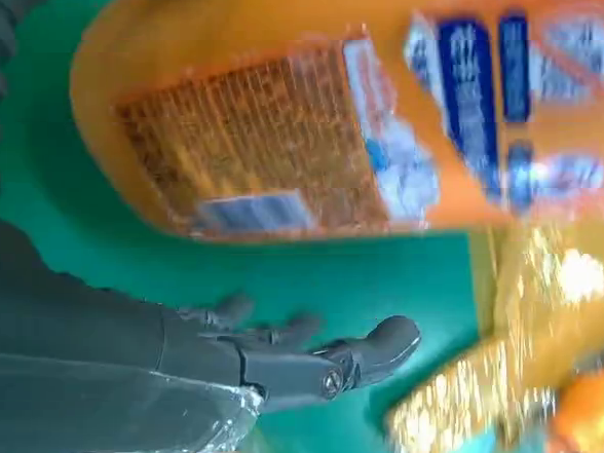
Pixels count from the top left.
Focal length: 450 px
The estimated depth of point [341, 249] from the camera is 0.22 metres.
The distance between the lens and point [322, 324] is 0.24 metres.
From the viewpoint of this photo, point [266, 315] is 0.22 metres away.
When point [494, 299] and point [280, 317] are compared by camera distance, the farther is point [494, 299].
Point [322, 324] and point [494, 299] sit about 0.13 metres from each other.
